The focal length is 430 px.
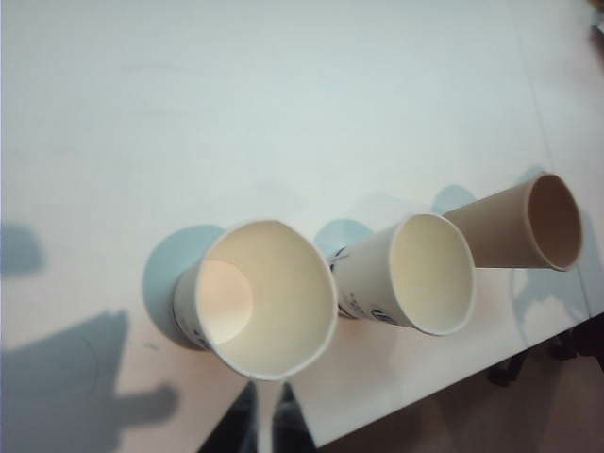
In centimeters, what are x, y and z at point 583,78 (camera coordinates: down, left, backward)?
(-20.9, -38.3, -60.2)

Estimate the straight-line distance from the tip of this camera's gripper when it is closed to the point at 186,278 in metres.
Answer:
0.14

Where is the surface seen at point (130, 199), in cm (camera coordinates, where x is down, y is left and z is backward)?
(-1.7, 10.6, -25.5)

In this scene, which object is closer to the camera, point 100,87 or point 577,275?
point 100,87

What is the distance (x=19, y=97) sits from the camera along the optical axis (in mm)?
234

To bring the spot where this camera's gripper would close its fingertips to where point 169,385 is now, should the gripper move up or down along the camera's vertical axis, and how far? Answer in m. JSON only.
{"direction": "down", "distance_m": 0.053}

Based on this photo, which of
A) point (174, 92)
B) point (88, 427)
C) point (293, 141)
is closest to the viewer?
point (88, 427)

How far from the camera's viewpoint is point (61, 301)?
228mm

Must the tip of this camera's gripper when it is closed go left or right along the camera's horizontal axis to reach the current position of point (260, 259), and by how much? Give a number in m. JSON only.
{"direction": "left", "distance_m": 0.021}

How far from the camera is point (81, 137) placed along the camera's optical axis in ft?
0.81

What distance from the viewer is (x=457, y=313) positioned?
0.27m

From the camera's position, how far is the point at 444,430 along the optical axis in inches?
52.29

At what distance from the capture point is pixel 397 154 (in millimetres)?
380

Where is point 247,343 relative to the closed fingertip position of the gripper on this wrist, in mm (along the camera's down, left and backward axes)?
(32, 28, -163)

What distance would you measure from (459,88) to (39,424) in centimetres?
44.2

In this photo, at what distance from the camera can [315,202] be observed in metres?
0.33

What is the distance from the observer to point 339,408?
30.4 centimetres

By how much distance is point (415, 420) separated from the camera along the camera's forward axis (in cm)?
127.5

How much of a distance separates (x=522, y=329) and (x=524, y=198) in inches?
7.17

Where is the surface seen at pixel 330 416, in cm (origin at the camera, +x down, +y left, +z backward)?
(13.2, -1.4, -29.9)

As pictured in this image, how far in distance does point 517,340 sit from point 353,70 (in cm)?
30.2

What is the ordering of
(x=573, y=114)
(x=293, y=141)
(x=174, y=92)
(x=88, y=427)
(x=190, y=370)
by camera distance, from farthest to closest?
(x=573, y=114) → (x=293, y=141) → (x=174, y=92) → (x=190, y=370) → (x=88, y=427)

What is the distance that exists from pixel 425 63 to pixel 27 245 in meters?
0.37

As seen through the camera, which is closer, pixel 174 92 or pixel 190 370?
pixel 190 370

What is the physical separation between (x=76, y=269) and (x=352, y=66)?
0.875ft

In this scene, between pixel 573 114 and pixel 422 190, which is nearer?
pixel 422 190

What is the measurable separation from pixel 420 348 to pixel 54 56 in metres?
0.33
